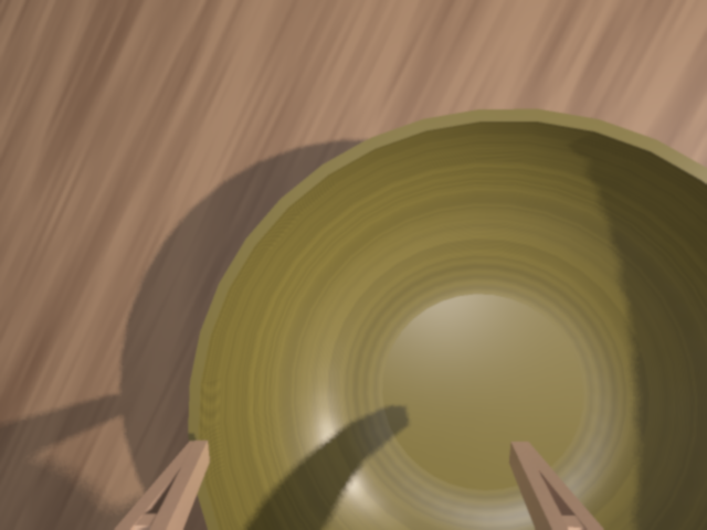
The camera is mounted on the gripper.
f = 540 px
Input: Can you estimate how far the bowl @ [464, 334] is from pixel [270, 7]?
[a] 84 mm
[b] 199 mm
[c] 129 mm
[d] 306 mm
Output: c
Input: Can you estimate how far pixel [222, 272] is from pixel [583, 17]?
[a] 146 mm
[b] 85 mm
Output: a
Input: Can you estimate how far pixel [139, 299] is from pixel [252, 286]?
[a] 36 mm
[b] 20 mm
[c] 66 mm
Output: c
Input: Can you estimate how far pixel [476, 517] is from pixel [143, 456]?
[a] 26 mm
[b] 118 mm
[c] 56 mm
Output: b
Input: camera to pixel [252, 286] distance pls
[a] 151 mm
[b] 533 mm
[c] 81 mm
[d] 284 mm
Output: a
Input: Camera-to-bowl @ [464, 334] range?
[a] 174 mm
[b] 304 mm
Output: a
Input: At what distance from the camera does pixel [476, 517] appear?
[a] 174 mm
[b] 110 mm
Output: a
